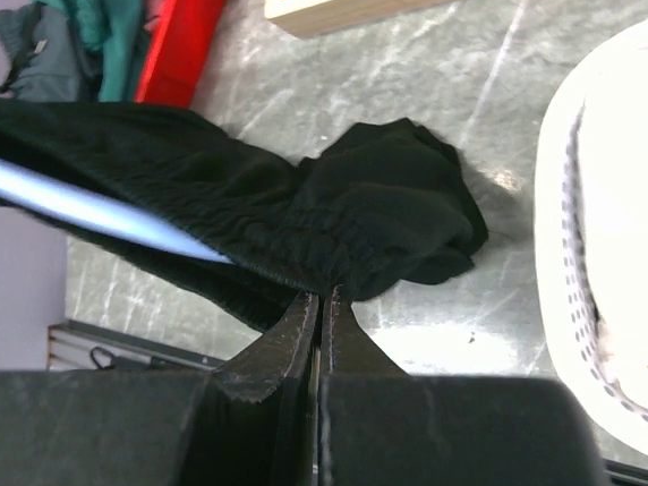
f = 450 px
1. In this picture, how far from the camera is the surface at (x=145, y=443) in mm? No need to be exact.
31 mm.
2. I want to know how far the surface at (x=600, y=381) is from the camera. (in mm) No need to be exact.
I'd estimate 255 mm.
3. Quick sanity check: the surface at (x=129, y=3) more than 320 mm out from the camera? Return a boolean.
true
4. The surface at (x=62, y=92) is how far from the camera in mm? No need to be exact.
It's roughly 516 mm from the lens.
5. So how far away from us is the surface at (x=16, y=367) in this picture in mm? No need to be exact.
Depth: 738 mm.
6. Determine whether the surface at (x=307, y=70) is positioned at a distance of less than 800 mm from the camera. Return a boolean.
true
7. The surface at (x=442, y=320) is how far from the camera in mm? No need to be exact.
I'd say 385 mm.
